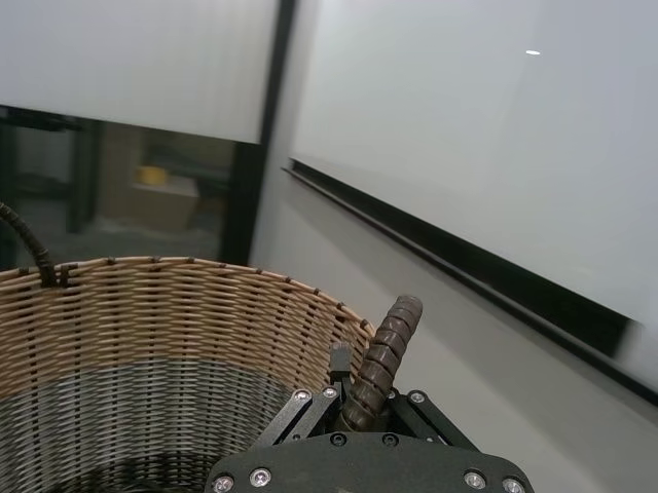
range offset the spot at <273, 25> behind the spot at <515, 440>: 64cm
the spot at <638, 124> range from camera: 35cm
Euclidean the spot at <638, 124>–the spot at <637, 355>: 21cm
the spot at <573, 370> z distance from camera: 42cm
